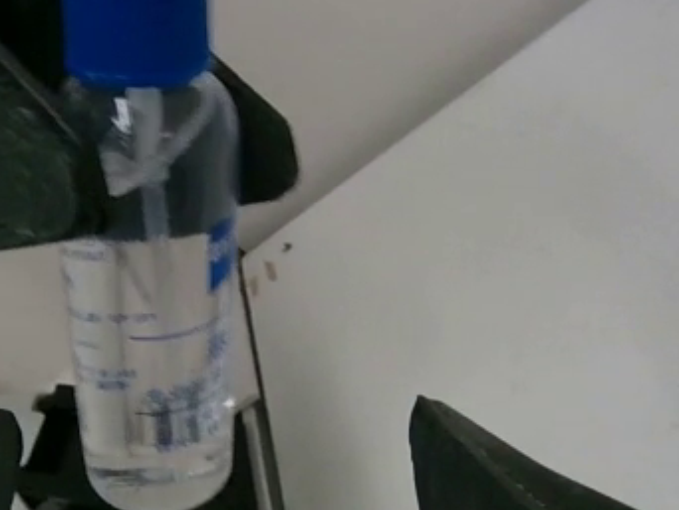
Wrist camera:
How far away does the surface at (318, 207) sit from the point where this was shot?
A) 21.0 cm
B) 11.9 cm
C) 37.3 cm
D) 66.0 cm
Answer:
D) 66.0 cm
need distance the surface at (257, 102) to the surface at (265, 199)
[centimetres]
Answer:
1.7 cm
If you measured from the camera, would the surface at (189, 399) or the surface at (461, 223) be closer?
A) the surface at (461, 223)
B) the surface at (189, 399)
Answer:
B) the surface at (189, 399)
